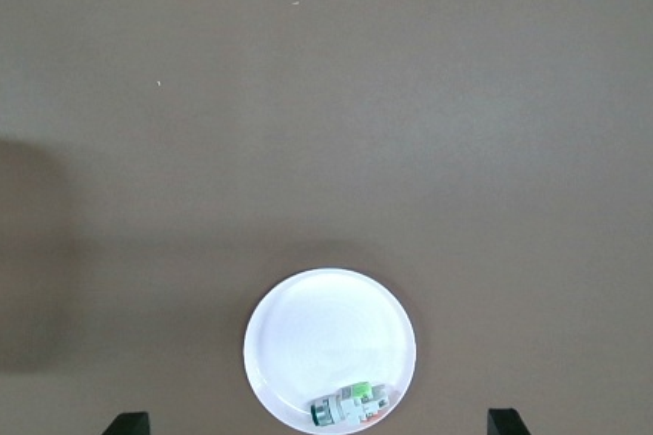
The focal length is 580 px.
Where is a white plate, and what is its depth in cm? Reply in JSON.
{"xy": [329, 330], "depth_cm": 62.5}
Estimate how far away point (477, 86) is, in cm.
60.9
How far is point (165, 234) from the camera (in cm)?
61.9
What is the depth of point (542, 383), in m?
0.63
